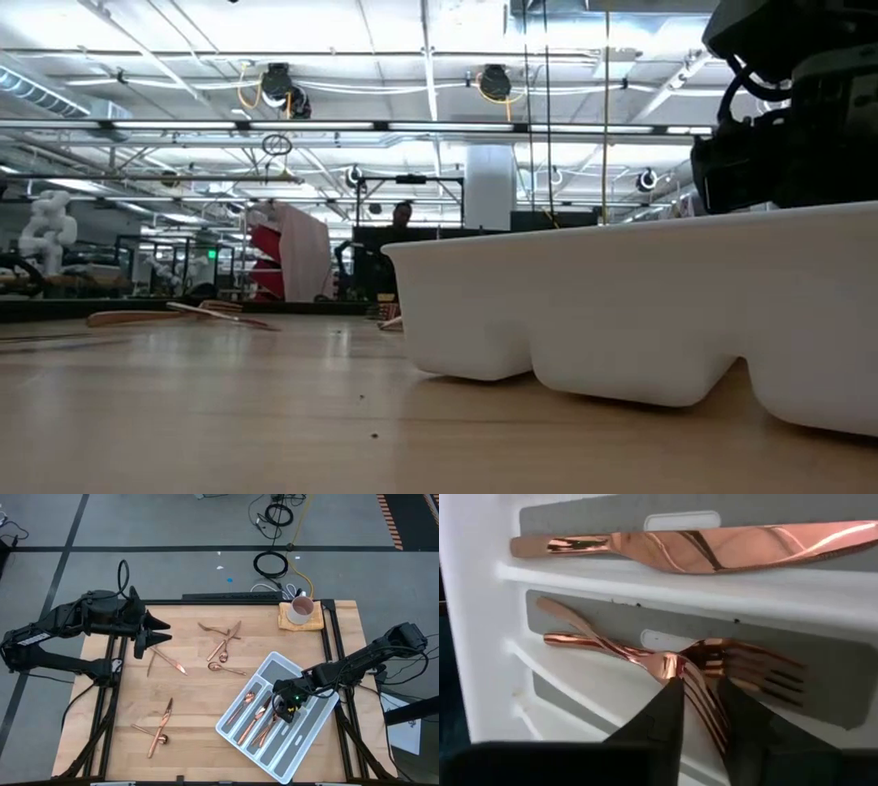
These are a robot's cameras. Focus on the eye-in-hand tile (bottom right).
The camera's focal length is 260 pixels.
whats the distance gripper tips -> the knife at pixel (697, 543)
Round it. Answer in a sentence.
Measured at the fingertips, my distance to the knife at pixel (697, 543) is 6 cm.
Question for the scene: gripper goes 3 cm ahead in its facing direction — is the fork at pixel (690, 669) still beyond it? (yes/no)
no
